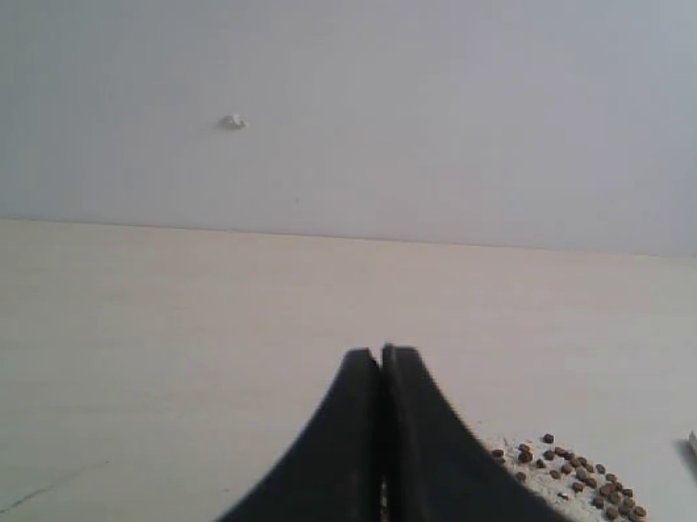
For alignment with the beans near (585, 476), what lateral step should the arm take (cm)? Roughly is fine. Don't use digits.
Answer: Right fifteen centimetres
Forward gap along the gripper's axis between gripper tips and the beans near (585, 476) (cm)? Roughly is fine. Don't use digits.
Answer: Twenty-eight centimetres
